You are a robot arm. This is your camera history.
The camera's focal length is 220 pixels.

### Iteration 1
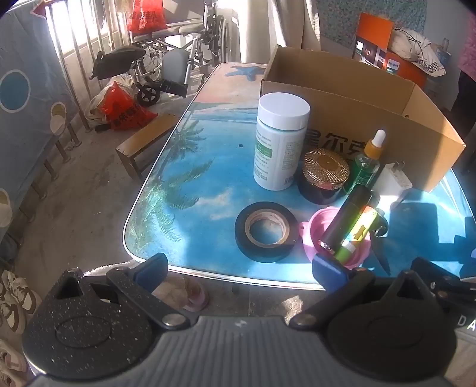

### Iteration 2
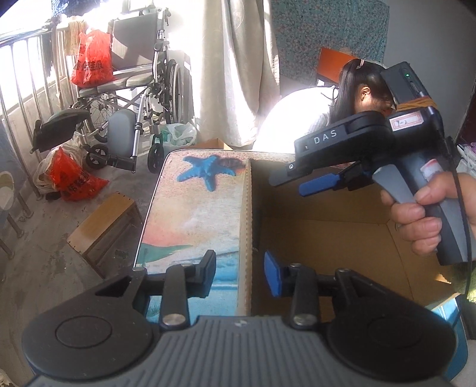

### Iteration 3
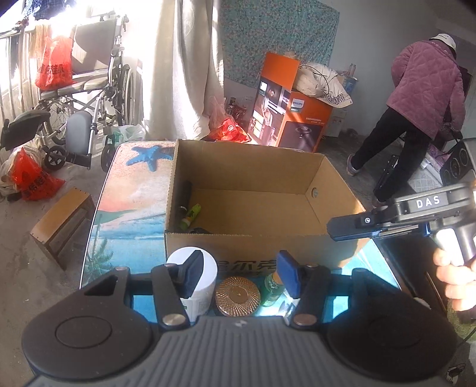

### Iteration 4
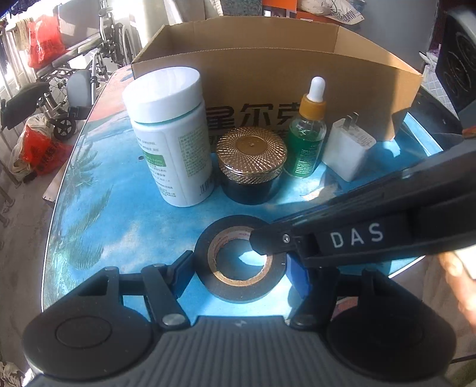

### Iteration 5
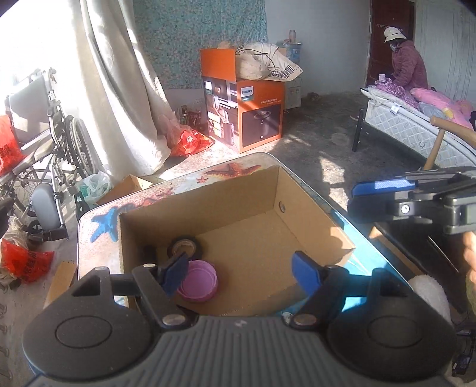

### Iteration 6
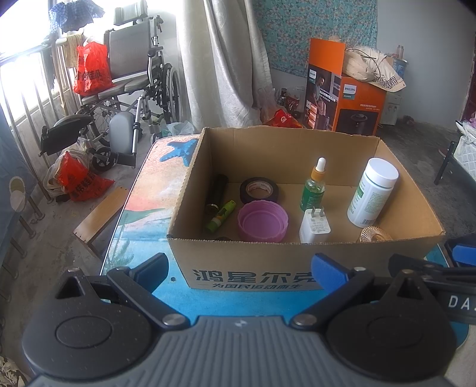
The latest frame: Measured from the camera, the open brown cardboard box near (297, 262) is 20.8 centimetres away.
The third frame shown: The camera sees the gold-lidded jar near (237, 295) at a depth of 26.5 centimetres.
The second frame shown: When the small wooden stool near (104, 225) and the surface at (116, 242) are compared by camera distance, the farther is the surface at (116, 242).
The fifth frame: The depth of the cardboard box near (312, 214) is 35.7 centimetres.
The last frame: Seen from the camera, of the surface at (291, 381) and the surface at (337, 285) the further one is the surface at (337, 285).
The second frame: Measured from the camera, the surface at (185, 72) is 127.7 centimetres away.
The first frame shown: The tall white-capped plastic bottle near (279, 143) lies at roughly 21.2 centimetres from the camera.
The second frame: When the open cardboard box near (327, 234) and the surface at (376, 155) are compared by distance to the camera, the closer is the surface at (376, 155).
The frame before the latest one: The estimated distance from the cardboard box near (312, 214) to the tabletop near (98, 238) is 47.0 centimetres.
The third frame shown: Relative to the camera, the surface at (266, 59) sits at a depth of 147.0 centimetres.
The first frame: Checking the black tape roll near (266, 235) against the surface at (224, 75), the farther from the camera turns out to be the surface at (224, 75).
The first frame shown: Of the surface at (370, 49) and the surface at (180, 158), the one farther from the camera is the surface at (370, 49).
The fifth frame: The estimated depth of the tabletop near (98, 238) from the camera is 44.6 centimetres.
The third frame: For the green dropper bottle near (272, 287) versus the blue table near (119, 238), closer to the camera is the green dropper bottle.
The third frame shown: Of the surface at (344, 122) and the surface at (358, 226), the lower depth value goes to the surface at (358, 226).
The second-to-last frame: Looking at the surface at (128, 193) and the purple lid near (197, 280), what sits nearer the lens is the purple lid near (197, 280).
